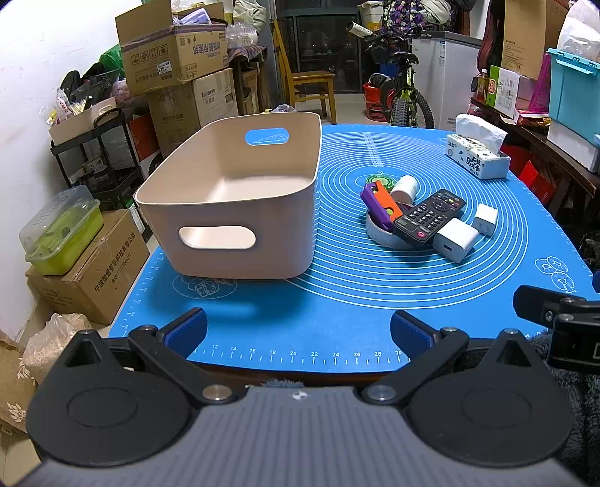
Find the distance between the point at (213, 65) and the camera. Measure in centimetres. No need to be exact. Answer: 99
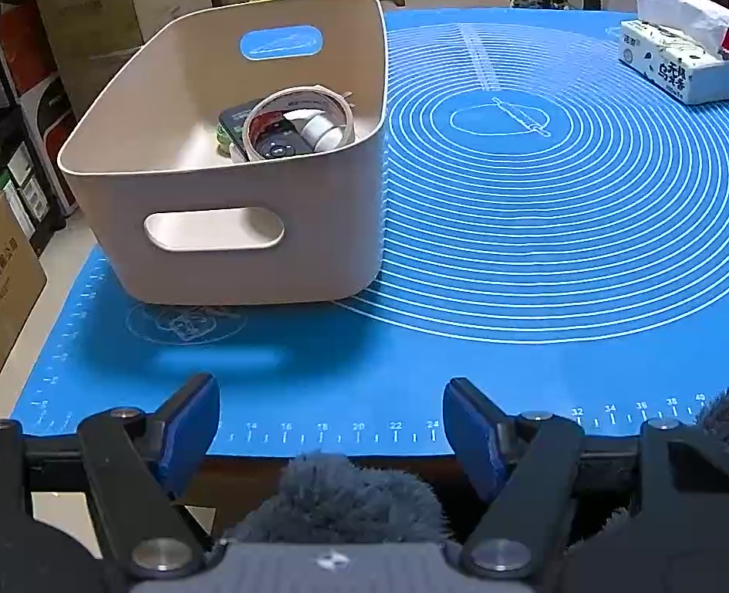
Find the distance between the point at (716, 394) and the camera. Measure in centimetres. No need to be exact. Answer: 29
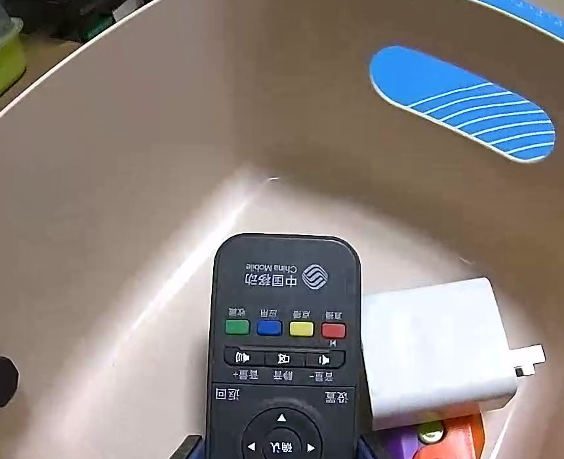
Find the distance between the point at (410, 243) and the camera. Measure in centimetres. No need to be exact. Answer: 24
